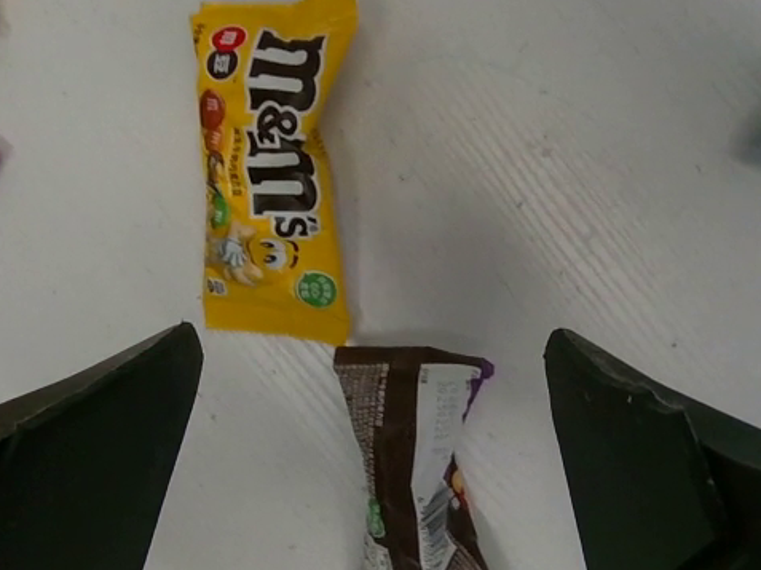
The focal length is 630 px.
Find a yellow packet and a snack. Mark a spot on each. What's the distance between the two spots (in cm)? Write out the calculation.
Yellow packet: pixel (272, 59), depth ≈ 21.9 cm
Snack: pixel (409, 398), depth ≈ 22.1 cm
Difference in the image plane ≈ 12.8 cm
Depth difference = 22.1 − 21.9 = 0.2 cm
Total distance = √(difference in the image plane² + depth difference²) = √(12.8² + 0.2²) = 12.8 cm
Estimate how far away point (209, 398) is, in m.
0.270
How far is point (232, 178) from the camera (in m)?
0.227
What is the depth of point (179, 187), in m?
0.263
